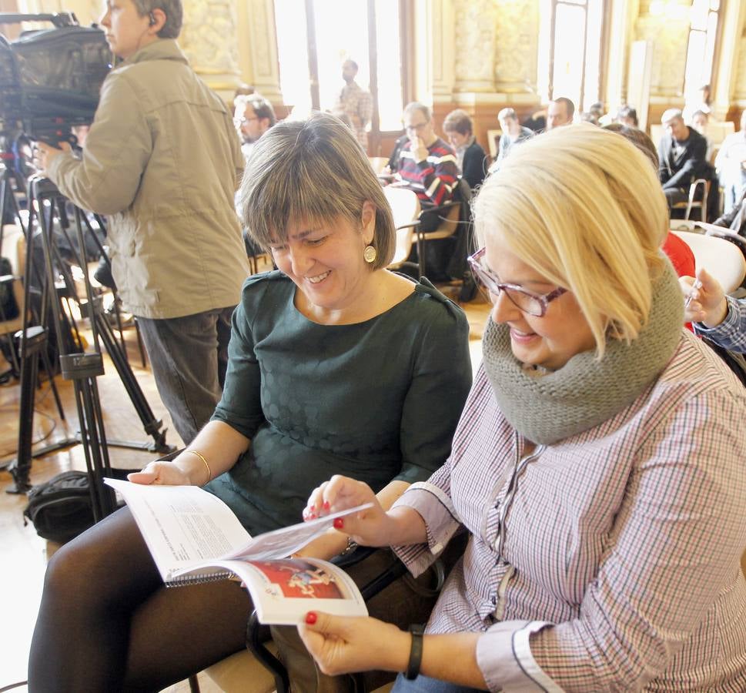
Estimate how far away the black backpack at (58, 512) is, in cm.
196.5
